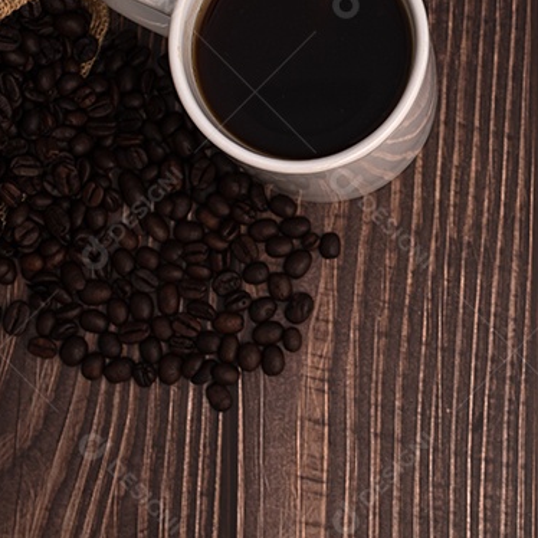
[INFO] estimated 3D distance, the black coffee in mug at 302,53 to the white coffee mug at 184,15: 0.040 m
[INFO] range to the white coffee mug at 184,15: 0.523 m
[INFO] distance camera to the black coffee in mug at 302,53: 0.541 m
